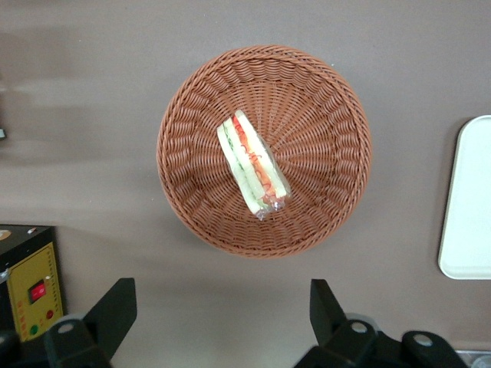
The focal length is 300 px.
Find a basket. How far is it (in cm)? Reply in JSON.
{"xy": [192, 208], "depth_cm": 44.4}
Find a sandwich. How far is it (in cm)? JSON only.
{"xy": [253, 170], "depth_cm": 36.1}
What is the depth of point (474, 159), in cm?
45.0
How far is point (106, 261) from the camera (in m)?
0.51
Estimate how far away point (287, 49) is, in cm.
37.0
